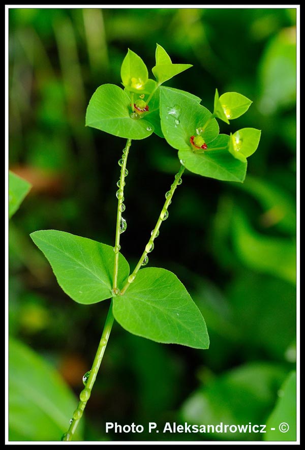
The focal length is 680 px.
Q1. What's the camera depth reading for the green plant at column 107, row 264 in centimeters? Answer in a sentence.
A1. Measured from the camera, the green plant at column 107, row 264 is 15.1 centimeters away.

Q2. I want to know how far the green stem at column 120, row 213 is from the camera. (Unit: centimeters) Answer in a sentence.
A2. As far as I can tell, the green stem at column 120, row 213 is 13.8 centimeters from the camera.

Q3. Is pixel column 13, row 194 or pixel column 186, row 321 the nearer one? Answer in a sentence.
A3. Looking at pixel column 13, row 194 and pixel column 186, row 321, the camera sits closer to pixel column 186, row 321.

Q4. please estimate depth for the plant stem at column 110, row 316
(Unit: centimeters) Answer in a sentence.
A4. The z-distance from the camera to the plant stem at column 110, row 316 is 13.8 centimeters.

Q5. Does pixel column 177, row 317 sit beyond the 32 centimeters mark from the camera? True or false?
A5. false

